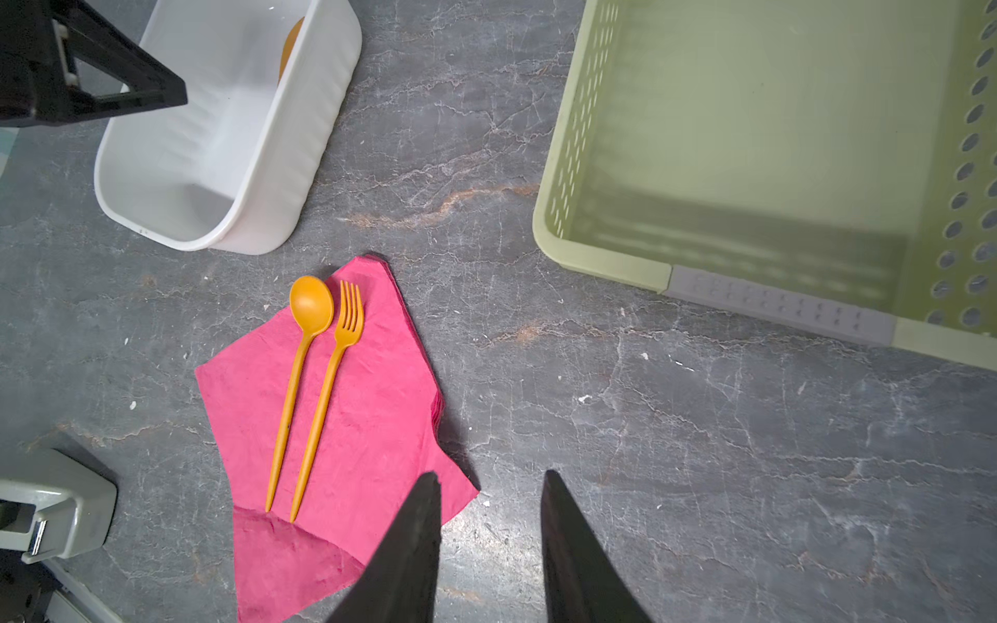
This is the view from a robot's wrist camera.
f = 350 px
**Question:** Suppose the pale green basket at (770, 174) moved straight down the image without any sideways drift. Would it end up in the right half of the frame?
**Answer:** yes

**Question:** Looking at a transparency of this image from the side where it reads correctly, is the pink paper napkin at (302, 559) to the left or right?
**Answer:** left

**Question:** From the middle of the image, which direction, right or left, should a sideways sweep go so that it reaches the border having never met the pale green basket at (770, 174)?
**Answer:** left

